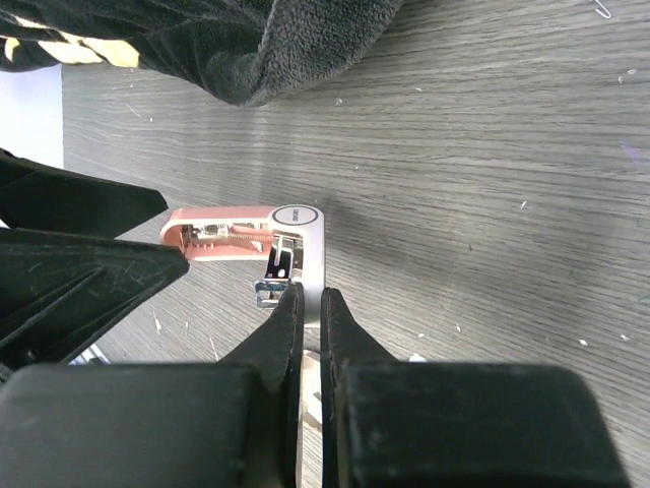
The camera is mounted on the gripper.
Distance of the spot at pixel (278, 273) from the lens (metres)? 0.169 m
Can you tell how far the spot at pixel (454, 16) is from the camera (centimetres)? 15.6 cm
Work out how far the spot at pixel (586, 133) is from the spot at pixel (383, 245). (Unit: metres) 0.090 m
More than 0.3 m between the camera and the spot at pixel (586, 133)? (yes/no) no
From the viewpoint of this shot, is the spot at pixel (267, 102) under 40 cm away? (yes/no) yes
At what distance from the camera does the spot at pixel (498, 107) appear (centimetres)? 14.8 cm
